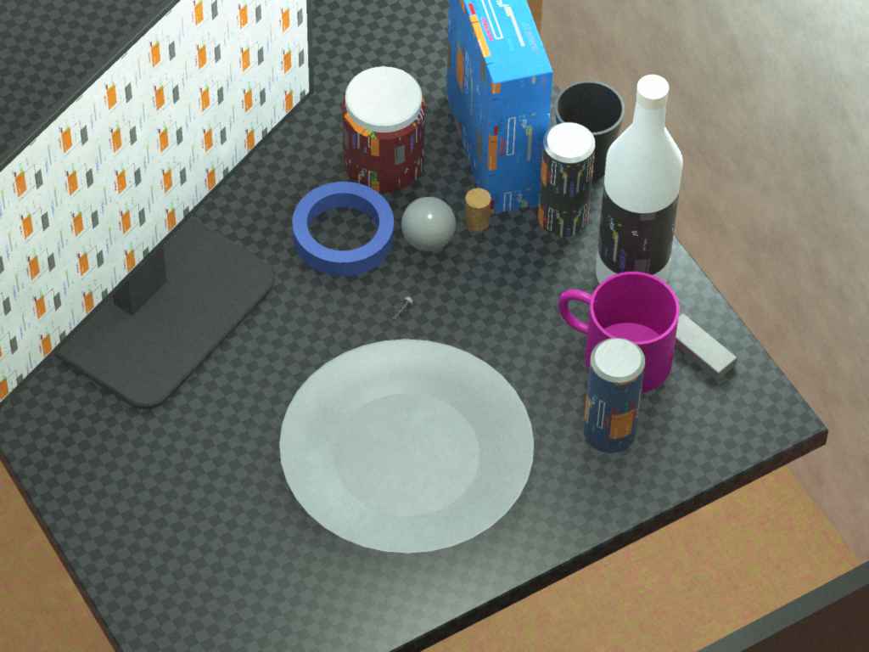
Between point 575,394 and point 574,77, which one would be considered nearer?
point 575,394

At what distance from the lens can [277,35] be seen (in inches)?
118.93

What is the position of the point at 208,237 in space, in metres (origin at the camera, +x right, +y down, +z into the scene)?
(-0.237, -0.093, 3.157)

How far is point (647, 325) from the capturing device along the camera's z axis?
310.4cm

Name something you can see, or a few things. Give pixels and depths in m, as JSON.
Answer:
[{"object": "monitor", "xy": [136, 195], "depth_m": 2.941}]

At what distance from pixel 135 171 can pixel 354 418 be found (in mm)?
342

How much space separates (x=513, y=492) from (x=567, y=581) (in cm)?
90.2

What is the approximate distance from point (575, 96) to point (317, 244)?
31.8cm

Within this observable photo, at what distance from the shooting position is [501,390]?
9.970ft

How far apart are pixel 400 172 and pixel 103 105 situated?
47.3cm

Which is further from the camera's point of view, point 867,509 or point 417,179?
point 867,509

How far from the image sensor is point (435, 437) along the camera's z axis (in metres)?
3.024

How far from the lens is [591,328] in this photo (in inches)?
118.89

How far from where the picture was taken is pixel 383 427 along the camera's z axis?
119.29 inches

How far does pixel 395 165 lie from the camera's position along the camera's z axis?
10.383 feet

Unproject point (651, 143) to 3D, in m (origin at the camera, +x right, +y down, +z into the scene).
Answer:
(0.212, -0.179, 2.950)

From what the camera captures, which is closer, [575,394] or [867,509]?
[575,394]

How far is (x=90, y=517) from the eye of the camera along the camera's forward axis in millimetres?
2969
